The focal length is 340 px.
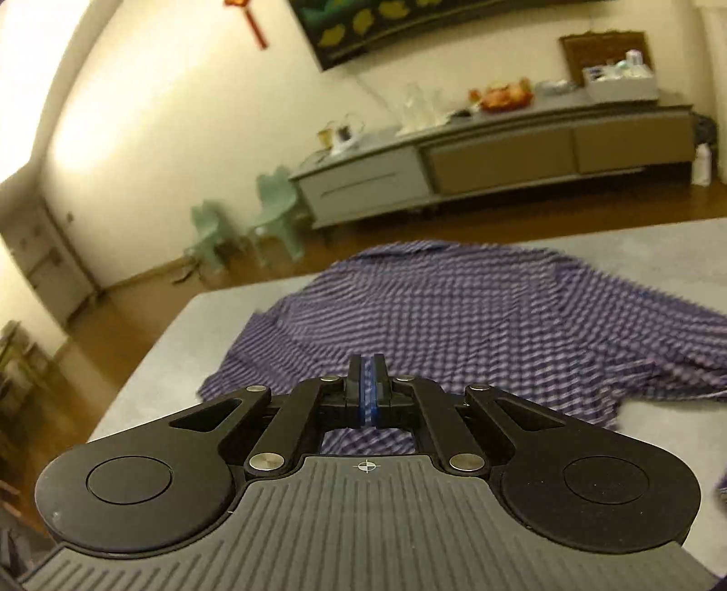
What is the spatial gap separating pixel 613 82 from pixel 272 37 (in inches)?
60.88

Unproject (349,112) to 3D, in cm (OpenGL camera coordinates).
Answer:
(-10.2, 90.7, -148.8)

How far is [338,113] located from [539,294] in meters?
1.525

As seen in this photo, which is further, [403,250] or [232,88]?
[232,88]

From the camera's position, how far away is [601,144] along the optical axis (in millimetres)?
952

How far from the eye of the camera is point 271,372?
41.2 cm

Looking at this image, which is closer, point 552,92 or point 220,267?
point 552,92

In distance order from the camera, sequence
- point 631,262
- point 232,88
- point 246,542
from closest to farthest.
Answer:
point 246,542 → point 631,262 → point 232,88

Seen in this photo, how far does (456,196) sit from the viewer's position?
129.6 cm

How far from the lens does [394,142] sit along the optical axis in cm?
126.1

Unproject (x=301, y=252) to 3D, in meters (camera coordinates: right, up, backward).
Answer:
(-0.373, 0.246, -1.802)

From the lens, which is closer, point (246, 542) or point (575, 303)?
point (246, 542)

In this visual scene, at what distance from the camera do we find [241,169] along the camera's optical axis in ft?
6.052

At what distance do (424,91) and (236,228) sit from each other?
4.960 ft

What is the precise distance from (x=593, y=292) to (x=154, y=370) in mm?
708

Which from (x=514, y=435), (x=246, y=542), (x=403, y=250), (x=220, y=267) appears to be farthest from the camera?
(x=220, y=267)

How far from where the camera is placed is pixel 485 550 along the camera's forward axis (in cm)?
3.9

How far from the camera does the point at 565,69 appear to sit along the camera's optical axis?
3.495ft

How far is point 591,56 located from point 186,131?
2267 mm

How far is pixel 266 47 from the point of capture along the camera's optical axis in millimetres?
1323

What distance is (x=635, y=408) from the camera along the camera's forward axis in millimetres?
189

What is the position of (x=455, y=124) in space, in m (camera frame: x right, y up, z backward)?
(0.330, 0.664, -1.151)

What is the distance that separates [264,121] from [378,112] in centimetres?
64.1
